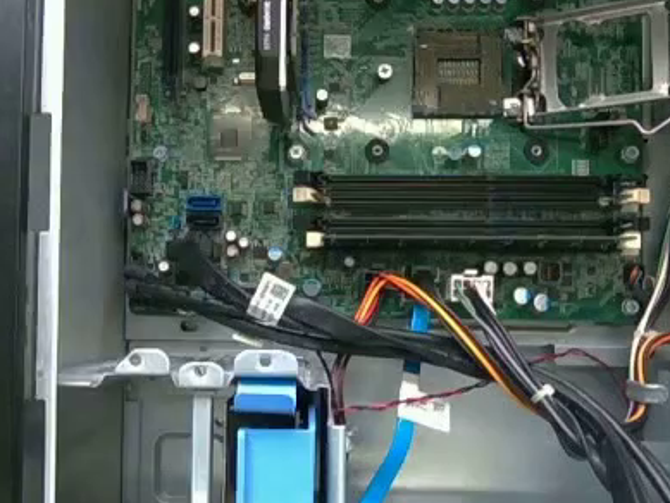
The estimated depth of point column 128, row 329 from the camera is 12.6 in.
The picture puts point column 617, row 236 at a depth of 12.8 in.
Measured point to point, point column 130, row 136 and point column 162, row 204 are 1.5 in apart.
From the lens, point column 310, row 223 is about 13.0 in away.
